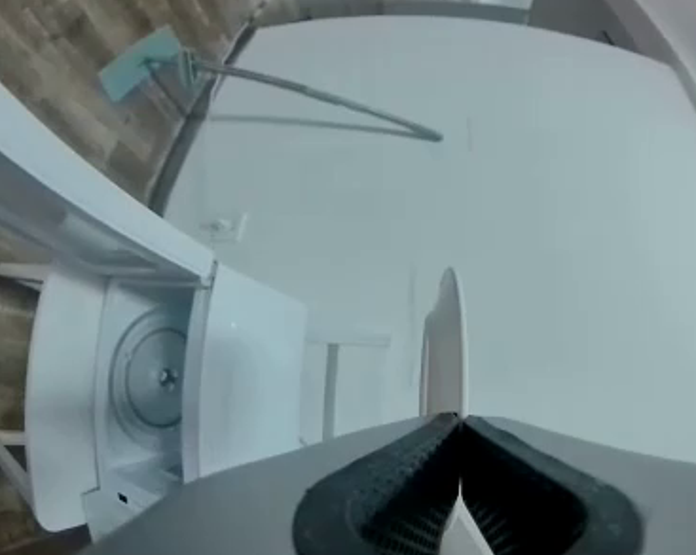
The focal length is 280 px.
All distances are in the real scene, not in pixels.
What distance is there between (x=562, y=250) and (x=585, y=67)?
86.7cm

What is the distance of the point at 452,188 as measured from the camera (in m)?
0.681

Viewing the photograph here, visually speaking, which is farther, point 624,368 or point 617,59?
point 617,59

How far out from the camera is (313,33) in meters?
1.047

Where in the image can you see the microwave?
(129, 375)

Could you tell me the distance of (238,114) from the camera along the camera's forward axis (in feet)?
3.171

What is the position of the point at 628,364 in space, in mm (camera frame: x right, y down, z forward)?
(635, 219, 439)

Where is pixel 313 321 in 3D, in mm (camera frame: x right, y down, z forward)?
(-78, 98, 671)

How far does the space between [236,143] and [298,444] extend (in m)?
0.879

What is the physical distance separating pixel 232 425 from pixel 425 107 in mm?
906

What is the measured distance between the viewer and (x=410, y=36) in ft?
3.000

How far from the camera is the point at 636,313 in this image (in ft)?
1.508

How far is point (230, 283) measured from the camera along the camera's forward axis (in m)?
0.389

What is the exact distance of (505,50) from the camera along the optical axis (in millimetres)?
798

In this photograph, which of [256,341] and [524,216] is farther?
[524,216]

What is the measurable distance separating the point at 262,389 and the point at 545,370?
55.9 centimetres

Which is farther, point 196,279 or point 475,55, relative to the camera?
point 475,55

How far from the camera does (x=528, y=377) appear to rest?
512 millimetres
